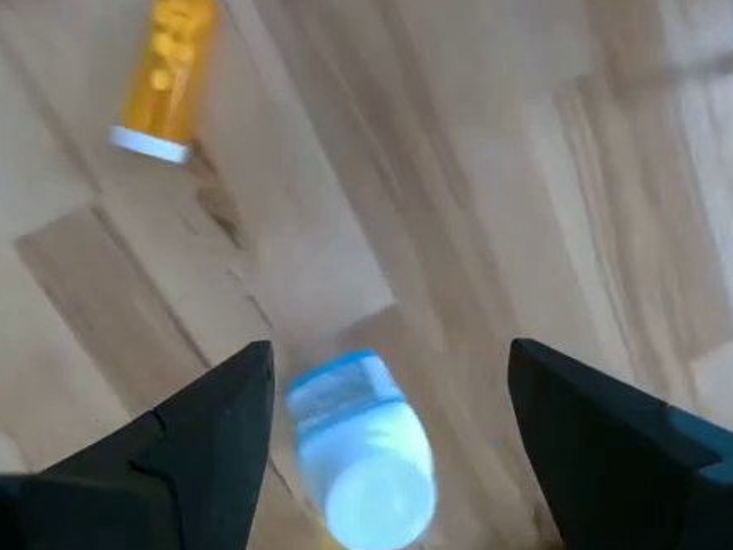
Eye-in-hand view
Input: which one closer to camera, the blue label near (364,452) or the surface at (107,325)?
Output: the blue label near (364,452)
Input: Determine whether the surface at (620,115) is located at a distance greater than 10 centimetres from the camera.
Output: yes
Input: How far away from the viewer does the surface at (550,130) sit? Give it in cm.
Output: 25.7 centimetres
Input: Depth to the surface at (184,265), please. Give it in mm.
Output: 235 millimetres
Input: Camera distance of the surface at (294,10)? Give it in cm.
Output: 22.0 centimetres
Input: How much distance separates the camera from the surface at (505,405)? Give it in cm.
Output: 28.8 centimetres
